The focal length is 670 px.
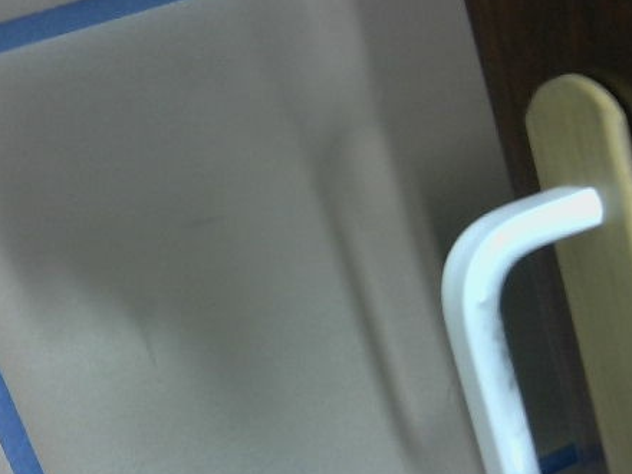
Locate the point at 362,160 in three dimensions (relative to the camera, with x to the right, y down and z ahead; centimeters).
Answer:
(1.9, -3.2, 28.1)

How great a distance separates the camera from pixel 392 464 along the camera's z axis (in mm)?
305

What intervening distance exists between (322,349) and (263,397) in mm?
32

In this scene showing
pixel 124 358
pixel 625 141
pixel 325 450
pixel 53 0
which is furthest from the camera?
pixel 325 450

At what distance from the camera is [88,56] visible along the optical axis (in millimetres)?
251

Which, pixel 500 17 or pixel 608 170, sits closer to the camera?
pixel 608 170

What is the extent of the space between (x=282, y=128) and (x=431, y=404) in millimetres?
141

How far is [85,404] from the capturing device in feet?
0.886

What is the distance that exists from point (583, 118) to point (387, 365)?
0.546 feet

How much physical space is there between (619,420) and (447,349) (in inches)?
4.68

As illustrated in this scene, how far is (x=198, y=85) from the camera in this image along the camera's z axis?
26.2 centimetres

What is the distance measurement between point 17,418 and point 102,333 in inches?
1.87

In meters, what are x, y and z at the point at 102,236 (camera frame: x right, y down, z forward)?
(-0.083, 0.000, 0.262)

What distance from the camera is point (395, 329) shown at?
0.296 meters

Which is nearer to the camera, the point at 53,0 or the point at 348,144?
the point at 53,0

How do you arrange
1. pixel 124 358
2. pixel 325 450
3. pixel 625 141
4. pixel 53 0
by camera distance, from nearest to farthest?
1. pixel 625 141
2. pixel 53 0
3. pixel 124 358
4. pixel 325 450

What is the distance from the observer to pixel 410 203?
0.289m

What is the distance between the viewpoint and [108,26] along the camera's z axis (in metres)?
0.251

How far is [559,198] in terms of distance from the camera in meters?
0.163

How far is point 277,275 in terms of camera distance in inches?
11.03

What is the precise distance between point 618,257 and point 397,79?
0.468ft

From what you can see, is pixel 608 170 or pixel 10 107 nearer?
pixel 608 170

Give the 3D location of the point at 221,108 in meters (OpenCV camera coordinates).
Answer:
(-0.037, -0.050, 0.265)
